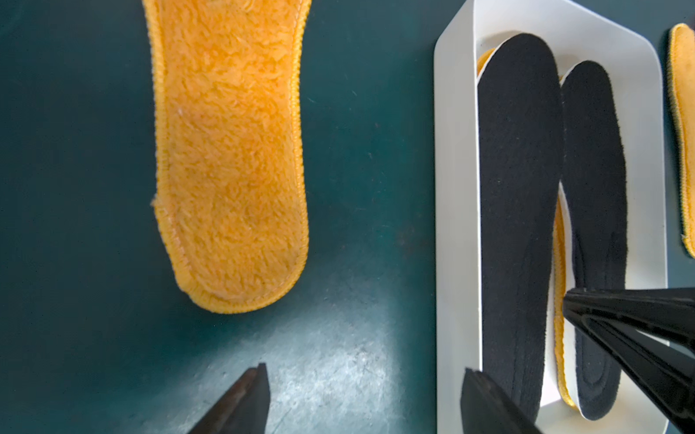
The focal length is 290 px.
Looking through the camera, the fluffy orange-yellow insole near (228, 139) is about 13 cm away.
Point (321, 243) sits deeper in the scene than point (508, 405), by 7 cm.
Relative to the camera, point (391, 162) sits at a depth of 16 cm.
